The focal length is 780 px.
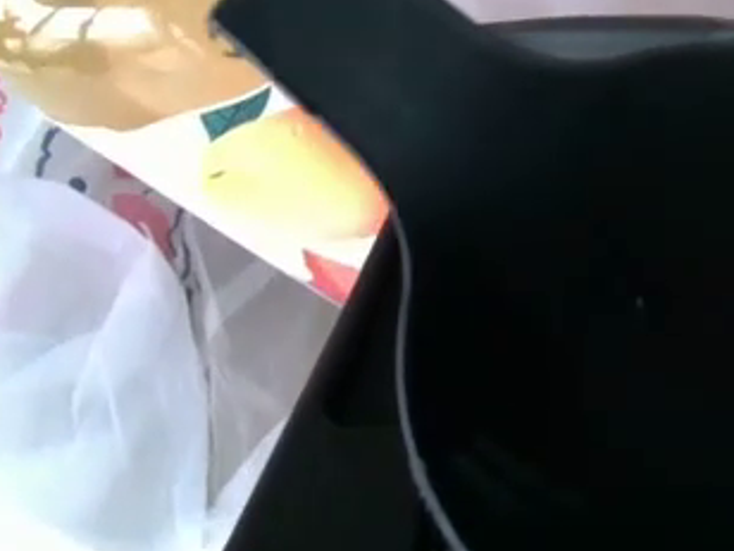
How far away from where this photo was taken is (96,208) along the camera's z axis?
27.0 centimetres

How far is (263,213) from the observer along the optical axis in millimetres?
161

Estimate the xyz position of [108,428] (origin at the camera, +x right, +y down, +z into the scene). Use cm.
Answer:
(-7.3, 4.4, 24.9)

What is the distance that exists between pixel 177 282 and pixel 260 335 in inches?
1.24

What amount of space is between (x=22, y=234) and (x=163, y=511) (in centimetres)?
10.1

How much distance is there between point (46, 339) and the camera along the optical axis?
0.257 m

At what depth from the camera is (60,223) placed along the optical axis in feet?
0.885

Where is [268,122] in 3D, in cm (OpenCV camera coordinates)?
(-1.6, -2.6, 13.5)

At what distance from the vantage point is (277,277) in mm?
254

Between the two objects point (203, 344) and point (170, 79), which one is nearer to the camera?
point (170, 79)

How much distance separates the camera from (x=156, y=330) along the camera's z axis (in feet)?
0.834

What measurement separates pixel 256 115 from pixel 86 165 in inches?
6.89

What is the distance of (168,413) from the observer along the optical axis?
250 millimetres

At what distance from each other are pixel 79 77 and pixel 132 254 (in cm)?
13.0

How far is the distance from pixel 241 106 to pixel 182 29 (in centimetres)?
1.5

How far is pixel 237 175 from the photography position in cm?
14.8

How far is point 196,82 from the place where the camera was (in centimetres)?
12.8

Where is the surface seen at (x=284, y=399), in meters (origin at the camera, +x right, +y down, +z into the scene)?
(-0.023, 0.036, 0.241)
